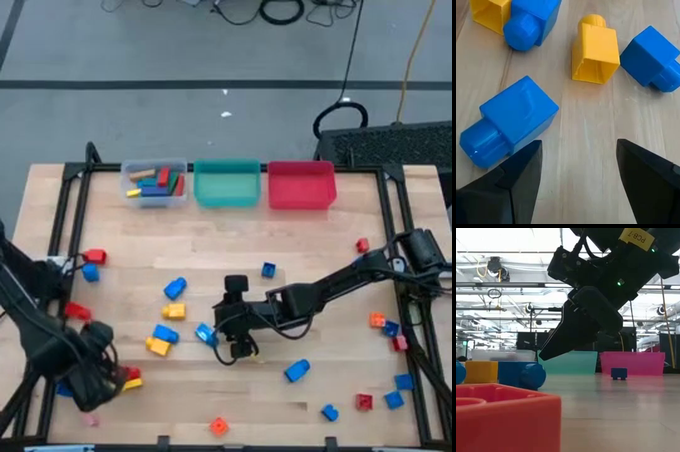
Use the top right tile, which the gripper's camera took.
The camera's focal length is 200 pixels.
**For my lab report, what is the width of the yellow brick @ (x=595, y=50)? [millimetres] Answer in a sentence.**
Side to side, the width of the yellow brick @ (x=595, y=50) is about 40 millimetres.

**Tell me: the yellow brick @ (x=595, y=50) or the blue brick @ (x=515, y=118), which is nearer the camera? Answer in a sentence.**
Comparing how far the yellow brick @ (x=595, y=50) and the blue brick @ (x=515, y=118) are from the camera, the nearer is the blue brick.

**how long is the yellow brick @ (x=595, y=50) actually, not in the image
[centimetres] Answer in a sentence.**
The overall length of the yellow brick @ (x=595, y=50) works out to 6 centimetres.

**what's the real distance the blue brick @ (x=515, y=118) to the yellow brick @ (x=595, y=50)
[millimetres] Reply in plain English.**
Straight-line distance, the blue brick @ (x=515, y=118) to the yellow brick @ (x=595, y=50): 84 millimetres.

